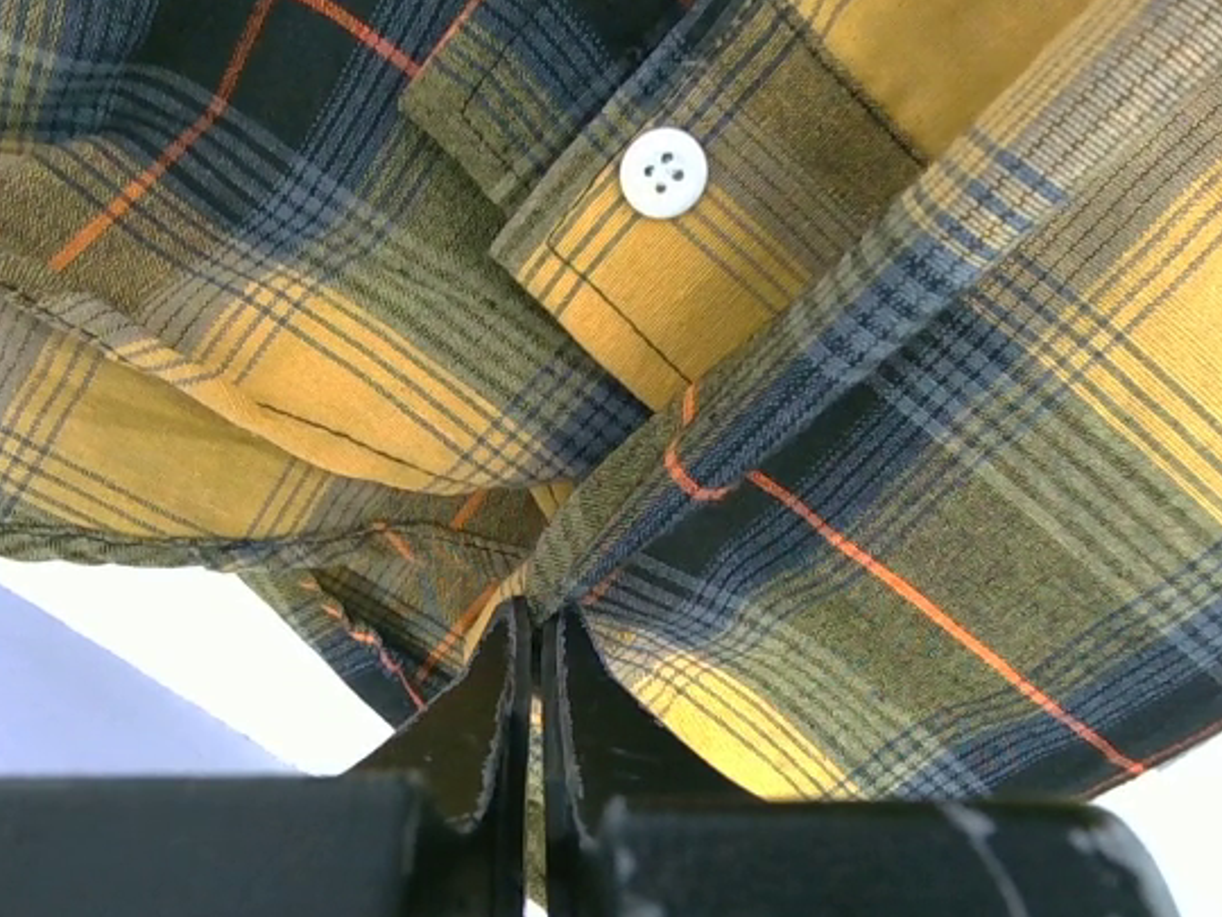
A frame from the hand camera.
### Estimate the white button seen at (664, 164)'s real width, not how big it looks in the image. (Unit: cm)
around 1.3 centimetres

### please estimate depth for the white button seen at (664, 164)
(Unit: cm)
around 13.1 centimetres

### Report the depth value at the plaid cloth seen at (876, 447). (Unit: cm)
around 14.5 centimetres

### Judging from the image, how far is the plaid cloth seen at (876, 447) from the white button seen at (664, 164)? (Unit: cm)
around 5.7 centimetres

